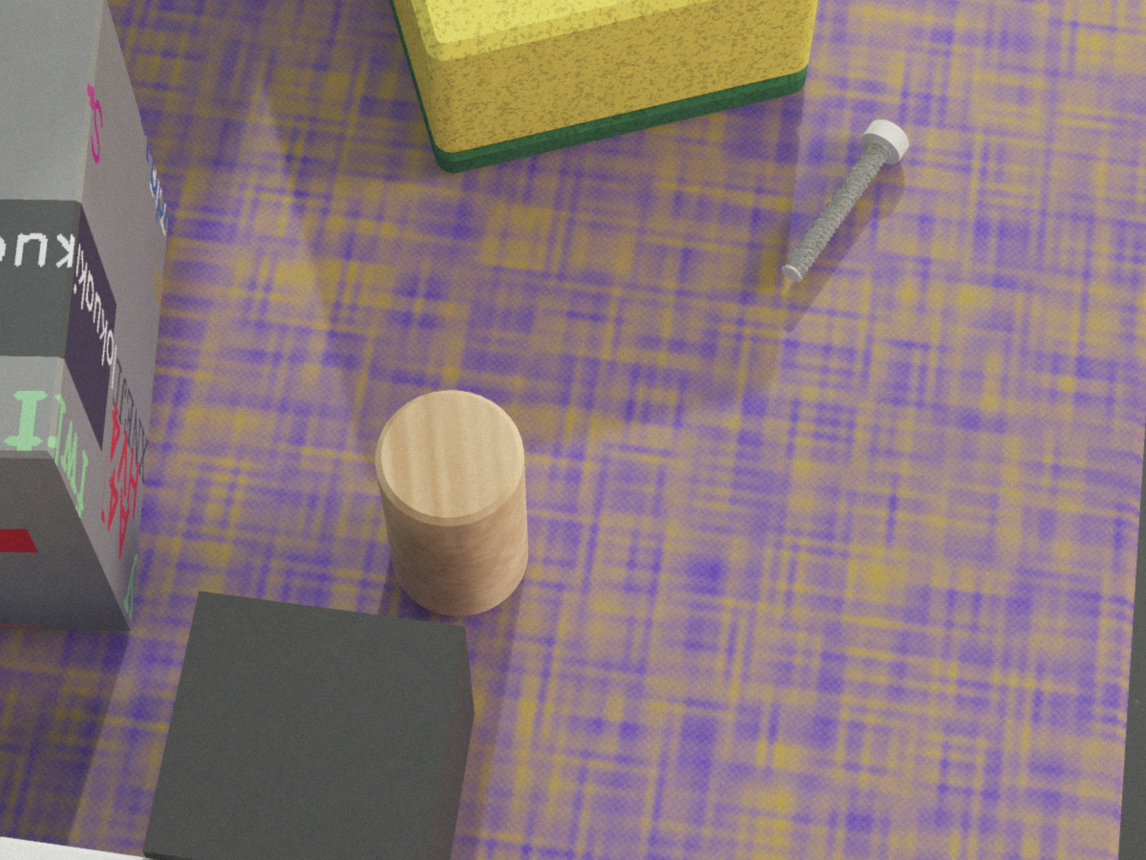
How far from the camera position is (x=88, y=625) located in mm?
412

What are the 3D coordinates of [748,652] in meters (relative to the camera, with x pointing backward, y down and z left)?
(-0.413, 0.035, -0.028)

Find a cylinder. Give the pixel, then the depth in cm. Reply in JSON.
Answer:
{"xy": [454, 502], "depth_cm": 38.1}

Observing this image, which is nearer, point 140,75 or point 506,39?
point 506,39

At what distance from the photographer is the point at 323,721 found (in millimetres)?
368

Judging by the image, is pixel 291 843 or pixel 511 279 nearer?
pixel 291 843

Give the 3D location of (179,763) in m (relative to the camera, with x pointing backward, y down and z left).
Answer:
(-0.365, 0.047, 0.055)

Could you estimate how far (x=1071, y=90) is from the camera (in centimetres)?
45.7

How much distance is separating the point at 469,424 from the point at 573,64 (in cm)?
7.4

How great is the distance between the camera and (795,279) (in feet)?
1.436

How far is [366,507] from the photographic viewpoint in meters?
0.424

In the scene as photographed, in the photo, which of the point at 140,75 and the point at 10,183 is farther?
the point at 140,75

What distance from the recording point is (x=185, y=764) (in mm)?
365

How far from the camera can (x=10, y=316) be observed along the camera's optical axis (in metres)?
0.361

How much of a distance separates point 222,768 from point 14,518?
0.155 ft

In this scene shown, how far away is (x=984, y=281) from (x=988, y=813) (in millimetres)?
93

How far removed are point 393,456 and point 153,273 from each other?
0.229 ft

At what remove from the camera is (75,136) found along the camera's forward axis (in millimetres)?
373
